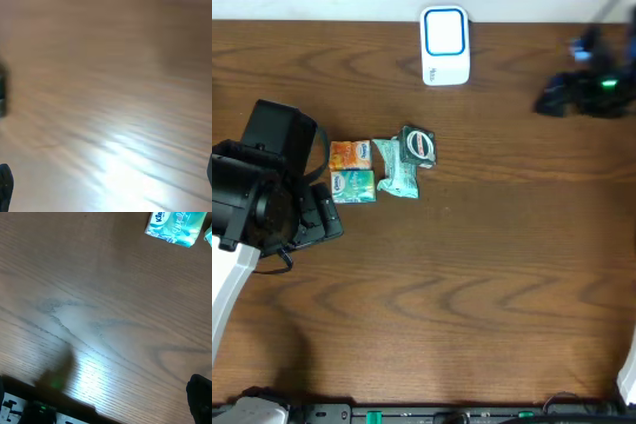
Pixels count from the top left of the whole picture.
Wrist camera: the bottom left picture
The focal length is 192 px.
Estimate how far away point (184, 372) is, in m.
0.348
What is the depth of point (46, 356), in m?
0.350
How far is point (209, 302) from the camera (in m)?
0.321
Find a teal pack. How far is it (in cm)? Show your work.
Location: (177, 225)
Opposite edges: (145, 229), (200, 229)
Size in the image = 200 - 145 = 55 px
True size ~ 7.6 cm
Distance from the camera = focal length * true size / size in the image = 192 * 7.6 / 55 = 26.5 cm
